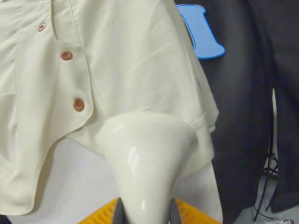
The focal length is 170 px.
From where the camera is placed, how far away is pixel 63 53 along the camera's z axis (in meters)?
0.19

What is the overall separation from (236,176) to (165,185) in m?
0.74

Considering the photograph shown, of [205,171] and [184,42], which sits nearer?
[205,171]

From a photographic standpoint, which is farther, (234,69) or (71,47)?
(234,69)

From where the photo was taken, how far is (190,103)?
209 mm

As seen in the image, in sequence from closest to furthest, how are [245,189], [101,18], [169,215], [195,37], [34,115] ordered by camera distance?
[169,215]
[34,115]
[101,18]
[195,37]
[245,189]

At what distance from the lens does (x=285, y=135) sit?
0.64m

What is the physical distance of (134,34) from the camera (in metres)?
0.21

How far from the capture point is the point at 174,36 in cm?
22.0

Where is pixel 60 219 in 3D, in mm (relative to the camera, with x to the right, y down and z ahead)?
(-118, 157, 157)

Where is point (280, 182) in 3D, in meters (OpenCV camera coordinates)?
(0.768, 0.439, 0.687)

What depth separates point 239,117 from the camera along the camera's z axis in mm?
644

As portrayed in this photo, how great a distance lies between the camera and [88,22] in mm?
203

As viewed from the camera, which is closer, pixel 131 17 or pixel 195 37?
pixel 131 17

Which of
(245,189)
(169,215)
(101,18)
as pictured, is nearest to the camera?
(169,215)

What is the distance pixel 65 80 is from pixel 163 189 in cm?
17.6

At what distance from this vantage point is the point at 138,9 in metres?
0.21

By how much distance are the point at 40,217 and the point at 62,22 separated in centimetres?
32.2

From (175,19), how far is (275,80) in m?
0.69

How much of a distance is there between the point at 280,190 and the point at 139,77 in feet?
3.53

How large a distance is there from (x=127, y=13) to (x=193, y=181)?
0.919ft

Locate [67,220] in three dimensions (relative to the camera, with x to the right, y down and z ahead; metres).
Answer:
(-0.110, 0.159, 0.158)

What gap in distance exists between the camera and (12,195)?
0.474 ft
